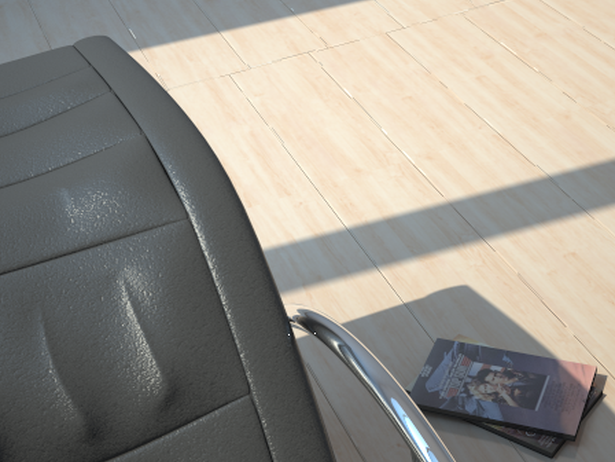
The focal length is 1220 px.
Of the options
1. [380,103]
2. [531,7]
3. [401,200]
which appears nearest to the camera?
[401,200]

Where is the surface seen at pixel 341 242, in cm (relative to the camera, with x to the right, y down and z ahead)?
(8, 3, 276)

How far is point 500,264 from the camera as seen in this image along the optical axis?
2623 mm

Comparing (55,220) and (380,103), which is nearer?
(55,220)

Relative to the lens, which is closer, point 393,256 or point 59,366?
point 59,366

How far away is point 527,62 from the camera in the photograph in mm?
3381

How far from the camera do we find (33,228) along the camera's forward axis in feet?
5.53

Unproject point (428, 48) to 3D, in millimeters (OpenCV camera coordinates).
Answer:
(355, -531, 3521)

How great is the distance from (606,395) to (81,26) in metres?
2.31

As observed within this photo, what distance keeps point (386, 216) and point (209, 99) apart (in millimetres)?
812

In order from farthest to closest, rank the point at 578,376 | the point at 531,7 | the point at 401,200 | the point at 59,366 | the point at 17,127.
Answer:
the point at 531,7, the point at 401,200, the point at 578,376, the point at 17,127, the point at 59,366

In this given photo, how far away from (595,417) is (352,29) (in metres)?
1.79

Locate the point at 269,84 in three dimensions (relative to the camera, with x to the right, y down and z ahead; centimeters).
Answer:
(-11, -42, 344)

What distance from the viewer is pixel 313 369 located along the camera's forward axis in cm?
241

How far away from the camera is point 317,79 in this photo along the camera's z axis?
3.44 metres

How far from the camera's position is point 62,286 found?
1.63 meters

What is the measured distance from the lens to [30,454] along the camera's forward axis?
60.6 inches

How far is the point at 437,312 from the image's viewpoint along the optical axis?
2.51 m

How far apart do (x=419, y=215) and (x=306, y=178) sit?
33cm

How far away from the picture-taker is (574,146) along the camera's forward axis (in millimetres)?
2985

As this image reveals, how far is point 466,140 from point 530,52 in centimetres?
51

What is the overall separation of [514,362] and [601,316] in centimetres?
24

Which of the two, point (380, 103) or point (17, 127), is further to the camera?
point (380, 103)
